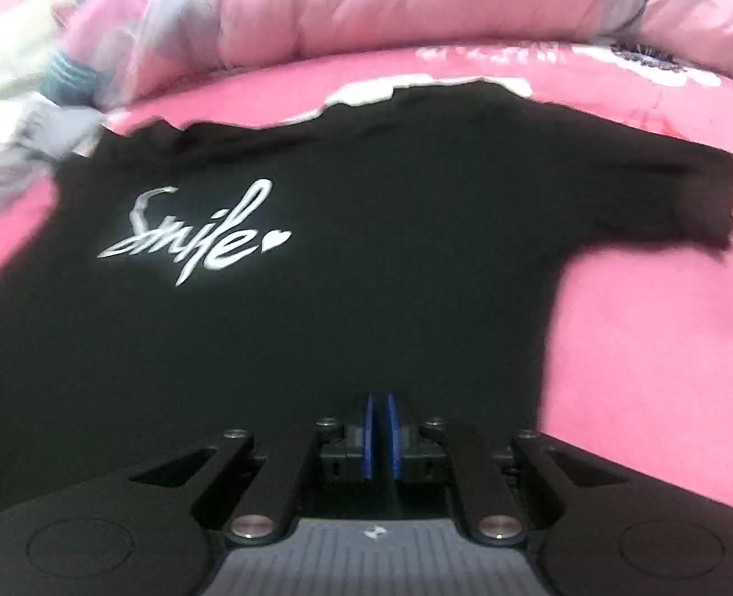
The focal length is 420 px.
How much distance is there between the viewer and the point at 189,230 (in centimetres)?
26.7

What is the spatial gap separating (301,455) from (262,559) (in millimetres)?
29

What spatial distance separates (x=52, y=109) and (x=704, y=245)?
888mm

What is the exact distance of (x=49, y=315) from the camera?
236mm

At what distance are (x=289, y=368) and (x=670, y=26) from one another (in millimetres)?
645

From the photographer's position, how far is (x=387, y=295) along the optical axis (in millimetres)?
194

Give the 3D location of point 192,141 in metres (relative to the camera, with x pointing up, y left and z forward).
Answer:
(0.146, 0.162, 0.349)

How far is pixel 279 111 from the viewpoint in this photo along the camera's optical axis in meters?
0.404

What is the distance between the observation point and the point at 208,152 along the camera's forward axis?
1.094 ft

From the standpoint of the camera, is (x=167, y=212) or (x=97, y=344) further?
(x=167, y=212)

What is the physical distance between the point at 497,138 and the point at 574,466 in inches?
9.97

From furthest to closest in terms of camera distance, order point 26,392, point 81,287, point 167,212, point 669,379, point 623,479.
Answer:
point 167,212 > point 81,287 > point 26,392 > point 669,379 > point 623,479

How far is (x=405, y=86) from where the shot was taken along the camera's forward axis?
35.5 centimetres

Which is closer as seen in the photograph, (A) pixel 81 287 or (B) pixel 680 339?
(B) pixel 680 339

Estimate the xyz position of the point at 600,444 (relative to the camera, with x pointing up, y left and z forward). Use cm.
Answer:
(-5.4, -8.7, 13.2)

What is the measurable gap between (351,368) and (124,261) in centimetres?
19.5

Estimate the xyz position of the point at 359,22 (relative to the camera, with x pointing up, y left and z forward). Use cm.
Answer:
(35.1, 1.1, 45.4)

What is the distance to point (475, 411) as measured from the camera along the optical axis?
147 millimetres

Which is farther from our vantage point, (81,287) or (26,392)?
(81,287)

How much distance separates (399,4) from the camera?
42.7 centimetres

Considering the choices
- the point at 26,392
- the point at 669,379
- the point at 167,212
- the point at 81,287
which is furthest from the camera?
the point at 167,212

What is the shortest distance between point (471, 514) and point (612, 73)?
0.514 m

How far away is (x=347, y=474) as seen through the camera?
8.6cm
